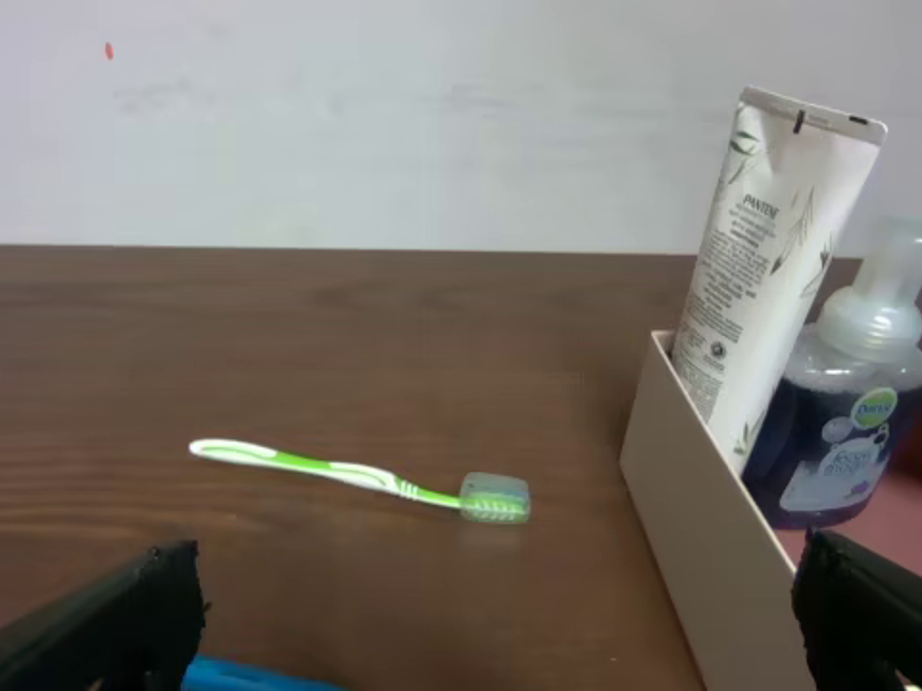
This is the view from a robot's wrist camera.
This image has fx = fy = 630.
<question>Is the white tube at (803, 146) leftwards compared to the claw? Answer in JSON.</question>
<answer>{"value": false}</answer>
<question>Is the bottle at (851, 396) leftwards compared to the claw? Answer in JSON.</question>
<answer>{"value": false}</answer>
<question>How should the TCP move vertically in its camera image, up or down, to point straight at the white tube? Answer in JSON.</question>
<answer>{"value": "up"}</answer>
